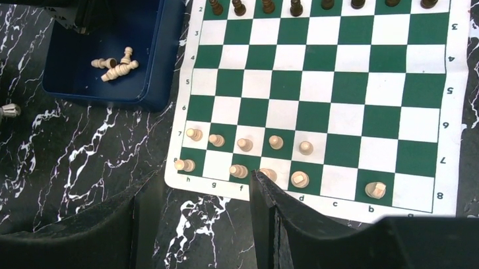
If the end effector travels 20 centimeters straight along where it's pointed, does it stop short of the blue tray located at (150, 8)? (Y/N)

Y

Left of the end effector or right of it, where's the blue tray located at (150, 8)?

left

